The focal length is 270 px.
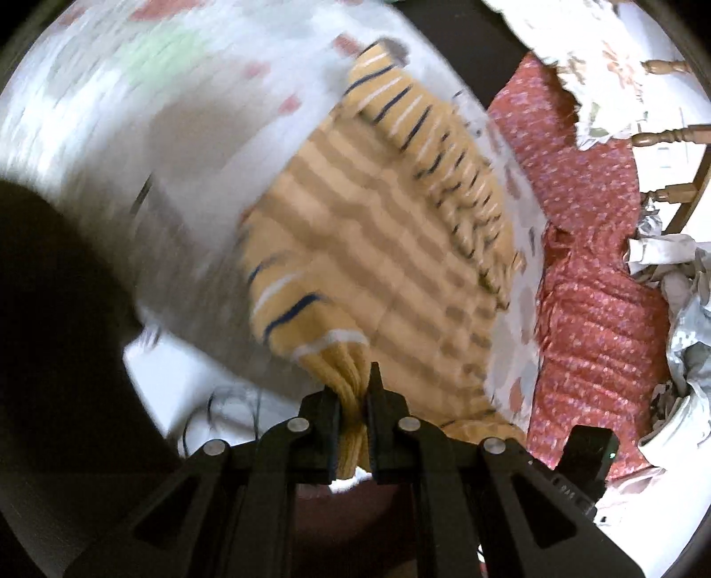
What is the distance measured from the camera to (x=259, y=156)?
7.18 inches

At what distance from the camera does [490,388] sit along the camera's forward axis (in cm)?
40.9

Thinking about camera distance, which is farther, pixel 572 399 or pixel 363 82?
pixel 572 399

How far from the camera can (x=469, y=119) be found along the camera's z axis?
41.9 cm

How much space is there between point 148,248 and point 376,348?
190mm

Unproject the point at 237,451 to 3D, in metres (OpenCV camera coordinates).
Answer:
(-0.035, 0.046, 0.067)

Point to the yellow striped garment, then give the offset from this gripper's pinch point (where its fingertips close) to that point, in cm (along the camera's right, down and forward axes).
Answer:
[378, 249], offset (2.1, -7.6, 9.9)

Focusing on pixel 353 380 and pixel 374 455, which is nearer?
pixel 374 455

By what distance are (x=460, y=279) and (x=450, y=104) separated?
1.134ft

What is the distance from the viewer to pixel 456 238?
1.004 feet

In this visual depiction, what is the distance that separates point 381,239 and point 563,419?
649 millimetres

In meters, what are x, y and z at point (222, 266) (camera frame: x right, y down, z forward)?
(-0.093, -0.023, 0.178)

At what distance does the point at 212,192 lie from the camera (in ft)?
0.542

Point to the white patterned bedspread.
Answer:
(133, 110)

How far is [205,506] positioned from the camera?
0.043 m

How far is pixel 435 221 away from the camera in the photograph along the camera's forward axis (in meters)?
0.283

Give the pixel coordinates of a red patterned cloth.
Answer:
[591, 266]

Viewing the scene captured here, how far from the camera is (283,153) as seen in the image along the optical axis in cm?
19.5

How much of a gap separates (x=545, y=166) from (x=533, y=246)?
237mm

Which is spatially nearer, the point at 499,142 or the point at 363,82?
the point at 363,82
